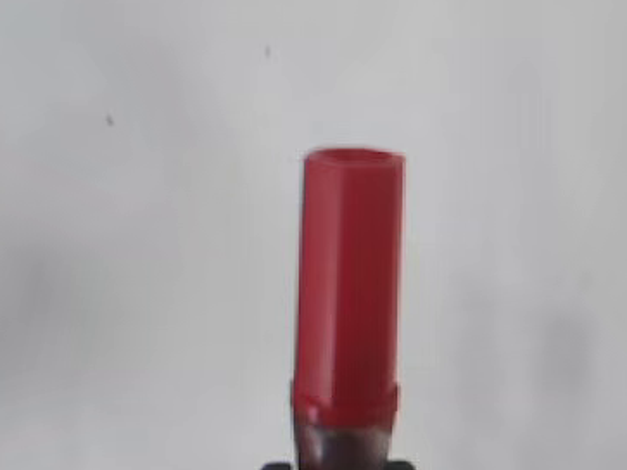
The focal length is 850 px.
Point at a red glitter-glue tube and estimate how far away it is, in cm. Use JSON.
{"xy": [349, 251], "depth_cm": 9.3}
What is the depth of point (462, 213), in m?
0.23
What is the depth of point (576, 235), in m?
0.22
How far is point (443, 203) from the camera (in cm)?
23.3
